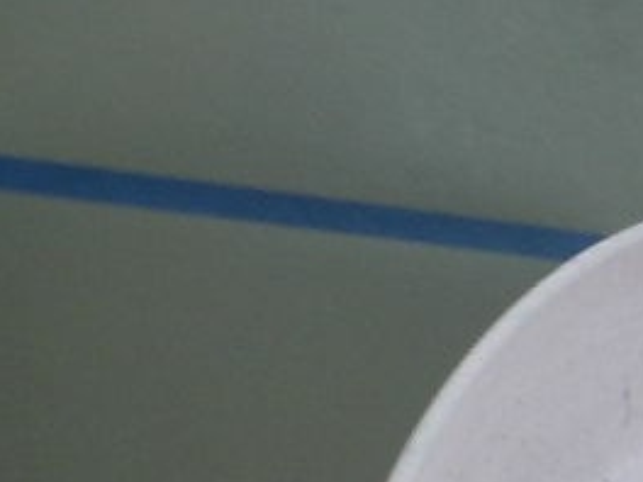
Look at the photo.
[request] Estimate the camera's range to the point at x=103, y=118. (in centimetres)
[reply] It's about 30.7 centimetres away.
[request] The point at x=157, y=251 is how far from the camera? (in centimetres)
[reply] The point at x=157, y=251 sits about 30.1 centimetres away.
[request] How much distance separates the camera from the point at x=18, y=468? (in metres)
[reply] Maybe 0.274 metres.
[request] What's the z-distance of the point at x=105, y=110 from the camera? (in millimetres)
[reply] Its depth is about 308 millimetres.
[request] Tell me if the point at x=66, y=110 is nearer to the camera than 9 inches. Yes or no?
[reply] no
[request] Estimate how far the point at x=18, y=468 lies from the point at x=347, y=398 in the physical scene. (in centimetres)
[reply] I get 8.9 centimetres.
